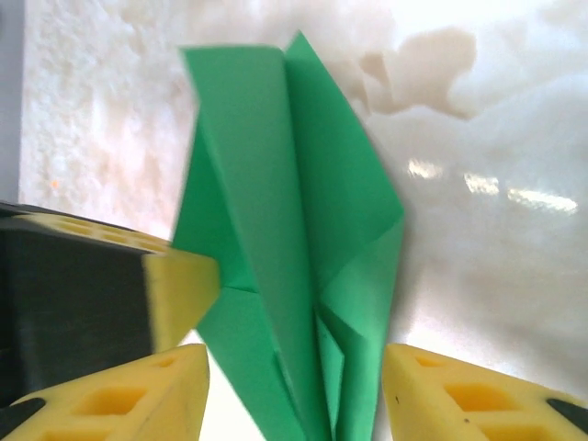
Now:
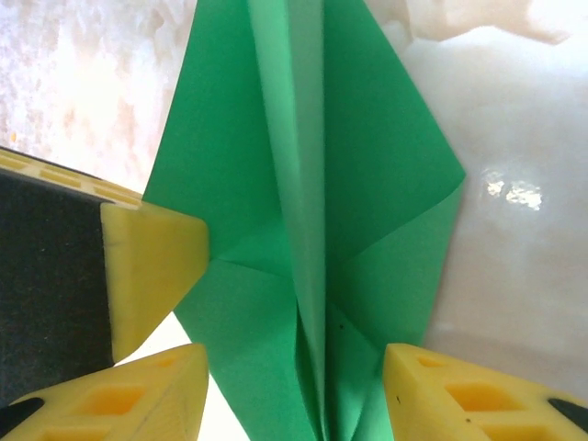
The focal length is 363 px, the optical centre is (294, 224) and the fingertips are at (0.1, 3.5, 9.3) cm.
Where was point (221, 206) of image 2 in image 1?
[227, 246]
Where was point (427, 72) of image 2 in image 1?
[380, 137]
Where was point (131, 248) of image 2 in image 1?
[165, 284]
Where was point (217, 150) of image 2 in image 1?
[223, 204]
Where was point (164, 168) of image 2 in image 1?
[185, 222]
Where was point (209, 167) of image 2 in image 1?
[218, 218]
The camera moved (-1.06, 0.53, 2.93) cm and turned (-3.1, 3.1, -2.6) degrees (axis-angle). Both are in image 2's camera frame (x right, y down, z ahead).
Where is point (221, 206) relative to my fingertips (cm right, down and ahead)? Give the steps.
Same point in image 1: (227, 246)
Lens distortion: small
Without the rotation = (227, 246) rotated by (3.1, -3.1, 2.6) degrees = (206, 223)
Shift in y = 223 - 206 = 17 px
Pixels from centre = 223 - 224 = -1 px
Depth = (focal length * move down - pixels from centre * move ahead) / shift = (363 * 0.53 - (-1) * 2.93) / 17 = (192.39 - (-2.93)) / 17 = 195.32 / 17 = 11.5 cm
Right of the camera = (x - centre x) * depth / focal length = (221 - 294) * 11.5 / 363 = -2.3 cm
Down from the camera = (y - centre y) * depth / focal length = (206 - 224) * 11.5 / 363 = -0.6 cm
From the fingertips = (right, down, depth) - fingertips = (-2.3, -0.6, 11.5) - (0.1, 3.5, 9.3) = (-2.4, -4.1, 2.2) cm
Between the fingers? no
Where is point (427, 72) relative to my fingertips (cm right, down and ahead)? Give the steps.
Same point in image 1: (380, 137)
Lens distortion: small
Without the rotation = (380, 137) rotated by (3.1, -3.1, 2.6) degrees = (365, 121)
Shift in x = 365 - 427 = -62 px
Pixels from centre = 365 - 294 = 71 px
Depth = (focal length * move right - pixels from centre * move ahead) / shift = (363 * (-1.06) - 71 * 2.93) / (-62) = (-384.78 - 208.03) / (-62) = -592.81 / (-62) = 9.6 cm
Right of the camera = (x - centre x) * depth / focal length = (427 - 294) * 9.6 / 363 = 3.5 cm
Down from the camera = (y - centre y) * depth / focal length = (72 - 224) * 9.6 / 363 = -4.0 cm
From the fingertips = (right, down, depth) - fingertips = (3.5, -4.0, 9.6) - (0.1, 3.5, 9.3) = (3.4, -7.5, 0.3) cm
Between the fingers? no
